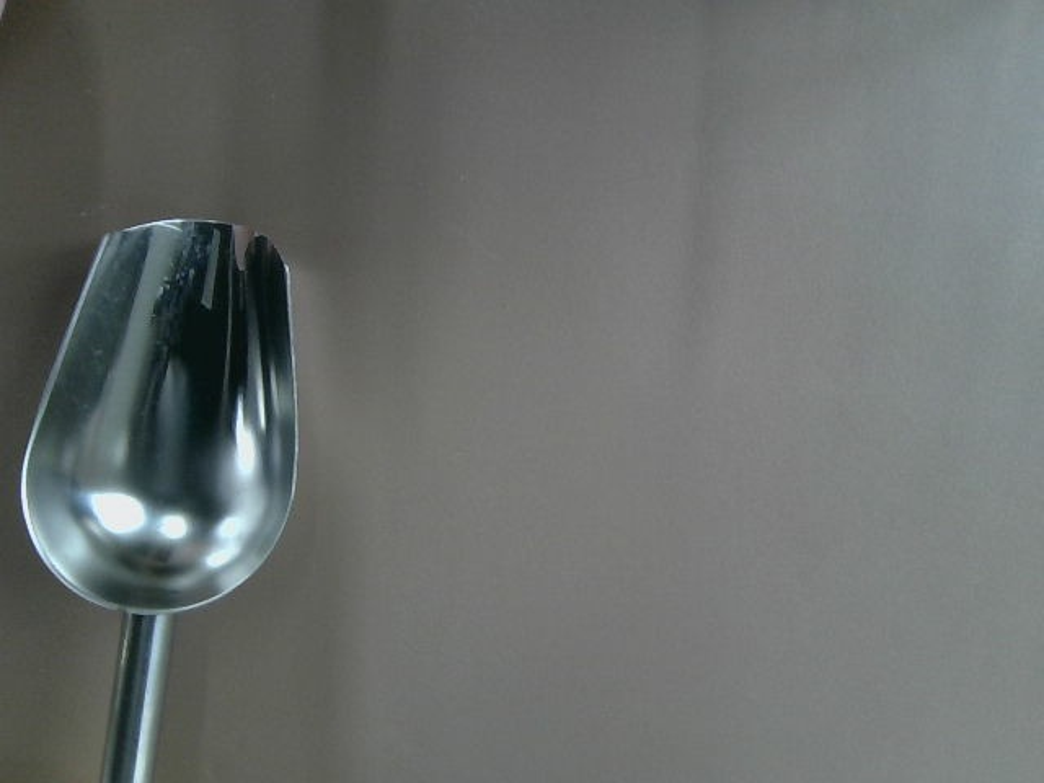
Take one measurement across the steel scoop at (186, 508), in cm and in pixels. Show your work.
True span ≈ 9.4 cm
Endpoints: (25, 462), (278, 534)
Span in pixels = √((278 - 25)² + (534 - 462)²) = 263 px
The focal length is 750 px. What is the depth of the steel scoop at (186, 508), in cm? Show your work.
Depth = focal length × true span / span in pixels = 750 × 9.4 / 263 = 26.8 cm
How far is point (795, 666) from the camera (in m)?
0.352
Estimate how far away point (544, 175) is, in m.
0.312
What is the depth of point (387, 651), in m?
0.338
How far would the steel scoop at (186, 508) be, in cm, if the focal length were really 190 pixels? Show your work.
Depth = focal length × true span / span in pixels = 190 × 9.4 / 263 = 6.8 cm
